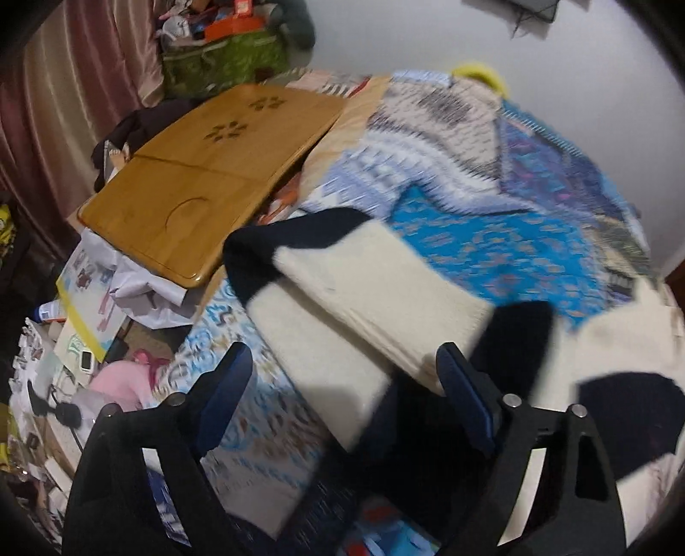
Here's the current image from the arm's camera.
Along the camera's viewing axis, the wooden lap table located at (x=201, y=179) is 31.6 centimetres out.
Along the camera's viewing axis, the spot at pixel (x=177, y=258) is 24.8 centimetres out.
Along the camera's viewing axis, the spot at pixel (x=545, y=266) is 19.8 centimetres out.
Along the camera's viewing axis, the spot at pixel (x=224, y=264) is 16.7 centimetres out.
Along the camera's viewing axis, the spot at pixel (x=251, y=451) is 12.9 centimetres out.
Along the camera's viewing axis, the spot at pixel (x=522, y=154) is 36.1 centimetres out.
